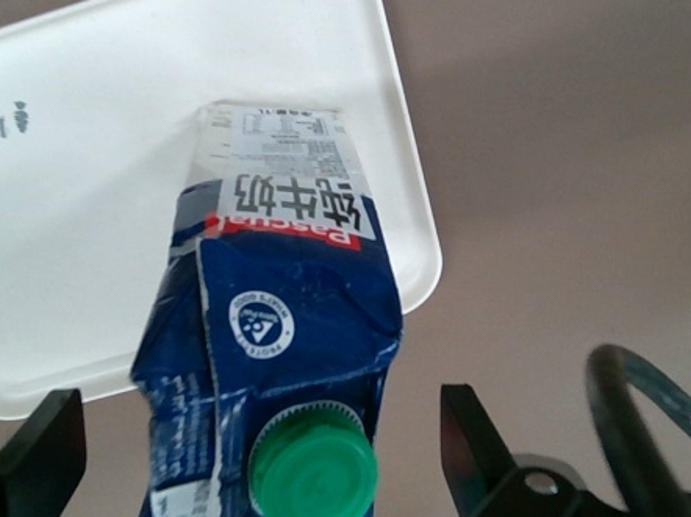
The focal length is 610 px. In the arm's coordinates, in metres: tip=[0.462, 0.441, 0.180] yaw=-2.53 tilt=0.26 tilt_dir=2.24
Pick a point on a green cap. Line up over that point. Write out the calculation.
Green cap: at (315, 469)
Where the gripper would land: (262, 395)
Gap right in the image ≈ 0.013 m
Gap up in the image ≈ 0.002 m
Image right, in the arm's axes = (cos(yaw), sin(yaw)) = (cos(-2.53), sin(-2.53)) = (-0.819, -0.574)
Image up, in the arm's axes = (-sin(yaw), cos(yaw)) = (0.574, -0.819)
Move = gap right × image right + gap up × image up = 0.013 × (-0.819, -0.574) + 0.002 × (0.574, -0.819) = (-0.009, -0.009) m
New position = tip + move = (0.462, 0.441) + (-0.009, -0.009) = (0.453, 0.432) m
Length of the move = √((-0.009)² + (-0.009)²) = 0.013 m
Lined up before the move (within 0.02 m)? 0.013 < 0.02, so yes
